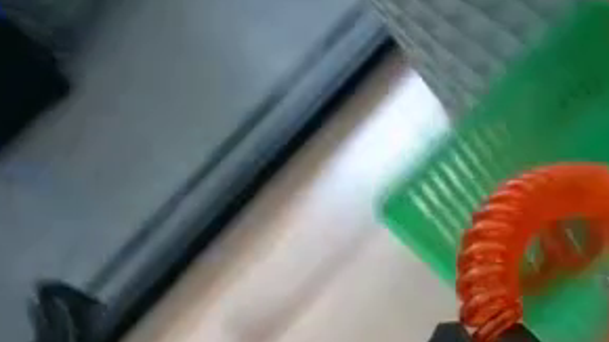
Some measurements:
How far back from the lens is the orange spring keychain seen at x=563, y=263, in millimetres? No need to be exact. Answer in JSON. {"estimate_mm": 301}
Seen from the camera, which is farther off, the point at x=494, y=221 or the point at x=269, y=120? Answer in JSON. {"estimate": "point at x=269, y=120"}
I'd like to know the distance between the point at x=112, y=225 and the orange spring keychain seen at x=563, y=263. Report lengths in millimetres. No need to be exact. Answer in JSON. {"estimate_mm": 1823}
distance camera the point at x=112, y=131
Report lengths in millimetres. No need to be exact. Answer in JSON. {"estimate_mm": 2333}
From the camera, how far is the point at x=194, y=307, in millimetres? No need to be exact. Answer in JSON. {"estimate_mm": 445}
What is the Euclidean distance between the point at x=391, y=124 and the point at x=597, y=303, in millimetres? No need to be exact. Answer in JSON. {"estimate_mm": 204}
